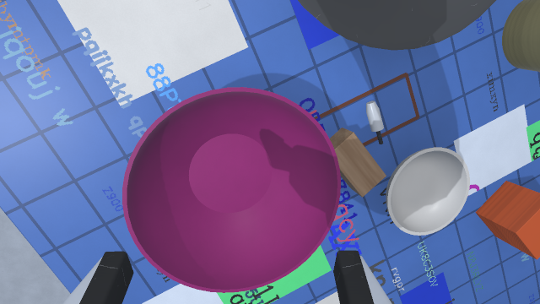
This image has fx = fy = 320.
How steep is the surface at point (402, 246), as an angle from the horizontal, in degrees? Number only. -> 0
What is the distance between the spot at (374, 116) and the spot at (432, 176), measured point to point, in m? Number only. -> 0.09
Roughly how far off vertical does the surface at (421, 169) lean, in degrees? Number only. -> 90
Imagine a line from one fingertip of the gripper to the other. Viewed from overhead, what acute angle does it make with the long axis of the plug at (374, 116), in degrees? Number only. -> 69
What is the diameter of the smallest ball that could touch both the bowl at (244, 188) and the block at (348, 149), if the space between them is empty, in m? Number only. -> 0.02
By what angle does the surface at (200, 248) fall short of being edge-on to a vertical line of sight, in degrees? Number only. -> 38
